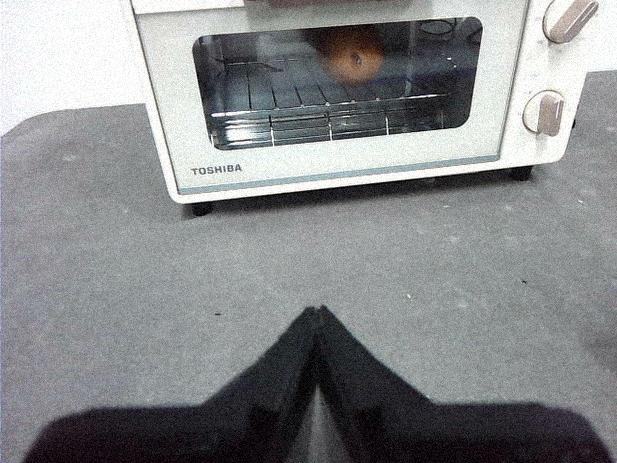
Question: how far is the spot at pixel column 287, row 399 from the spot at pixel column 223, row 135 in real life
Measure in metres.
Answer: 0.306

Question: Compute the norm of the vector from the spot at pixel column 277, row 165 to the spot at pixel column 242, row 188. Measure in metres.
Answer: 0.036

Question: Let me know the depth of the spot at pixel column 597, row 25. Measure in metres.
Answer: 0.337

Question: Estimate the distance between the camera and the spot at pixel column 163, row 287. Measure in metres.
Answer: 0.324

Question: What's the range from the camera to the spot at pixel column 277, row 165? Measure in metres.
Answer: 0.375

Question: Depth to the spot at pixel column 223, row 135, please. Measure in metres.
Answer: 0.357

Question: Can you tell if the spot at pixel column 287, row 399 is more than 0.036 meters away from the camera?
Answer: Yes

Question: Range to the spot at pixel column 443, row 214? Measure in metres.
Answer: 0.390

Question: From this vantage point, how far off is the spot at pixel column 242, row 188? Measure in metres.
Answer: 0.378

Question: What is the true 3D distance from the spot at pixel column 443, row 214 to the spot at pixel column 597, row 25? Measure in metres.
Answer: 0.185

